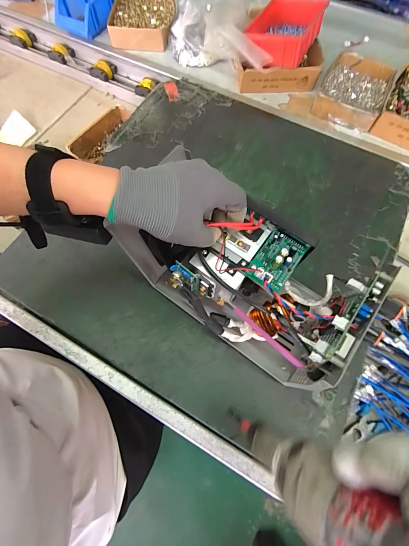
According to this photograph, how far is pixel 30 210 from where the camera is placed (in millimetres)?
221

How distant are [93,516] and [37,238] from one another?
14.60 inches

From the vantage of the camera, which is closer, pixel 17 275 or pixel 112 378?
pixel 112 378

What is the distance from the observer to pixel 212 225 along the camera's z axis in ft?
0.924

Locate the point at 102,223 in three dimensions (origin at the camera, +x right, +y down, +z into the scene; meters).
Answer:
(-0.111, -0.054, 0.276)

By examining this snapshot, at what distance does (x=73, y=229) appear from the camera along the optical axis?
0.895 feet

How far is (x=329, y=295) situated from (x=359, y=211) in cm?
30.4

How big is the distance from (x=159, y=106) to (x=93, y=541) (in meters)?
0.776

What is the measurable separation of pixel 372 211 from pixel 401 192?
0.273 feet

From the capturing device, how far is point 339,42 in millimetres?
693

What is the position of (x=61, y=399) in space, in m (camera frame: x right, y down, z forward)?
(-0.203, 0.176, 0.378)

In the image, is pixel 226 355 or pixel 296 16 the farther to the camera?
pixel 296 16

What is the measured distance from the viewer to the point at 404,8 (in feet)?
2.755

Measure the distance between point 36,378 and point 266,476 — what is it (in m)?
0.336

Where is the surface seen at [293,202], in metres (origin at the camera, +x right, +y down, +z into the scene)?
(0.172, -0.139, 0.508)

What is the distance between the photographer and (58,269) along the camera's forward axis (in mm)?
433

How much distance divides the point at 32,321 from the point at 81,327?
8.2cm

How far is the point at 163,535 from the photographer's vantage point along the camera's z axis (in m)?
1.009

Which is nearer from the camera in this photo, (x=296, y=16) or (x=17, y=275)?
(x=17, y=275)

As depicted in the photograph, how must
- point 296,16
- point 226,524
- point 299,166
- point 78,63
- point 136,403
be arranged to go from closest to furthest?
point 136,403 → point 299,166 → point 296,16 → point 78,63 → point 226,524

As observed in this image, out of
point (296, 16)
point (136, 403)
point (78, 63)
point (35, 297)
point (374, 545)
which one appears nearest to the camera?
point (374, 545)

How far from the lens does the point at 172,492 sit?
1.053 meters

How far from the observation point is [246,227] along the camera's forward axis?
0.961 feet
